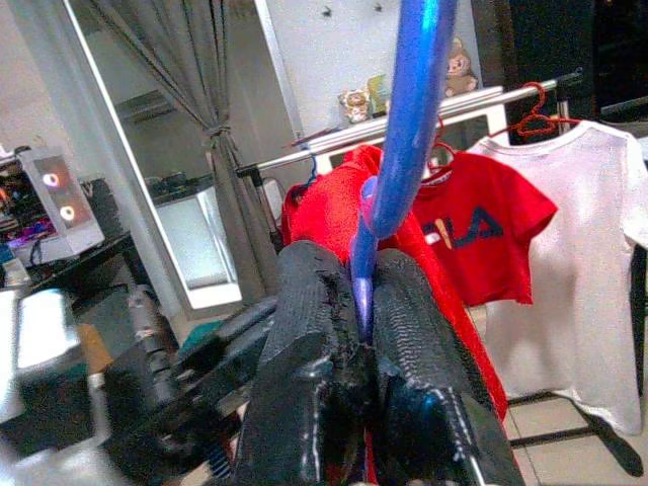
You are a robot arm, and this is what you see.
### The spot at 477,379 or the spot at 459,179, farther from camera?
spot at 459,179

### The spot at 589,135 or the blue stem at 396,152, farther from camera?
spot at 589,135

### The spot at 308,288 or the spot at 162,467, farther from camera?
spot at 162,467

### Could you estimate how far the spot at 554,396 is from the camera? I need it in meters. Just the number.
1.090

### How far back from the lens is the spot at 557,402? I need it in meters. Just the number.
1.094

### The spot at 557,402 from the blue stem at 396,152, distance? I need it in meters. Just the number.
1.293

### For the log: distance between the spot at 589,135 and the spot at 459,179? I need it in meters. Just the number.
0.262

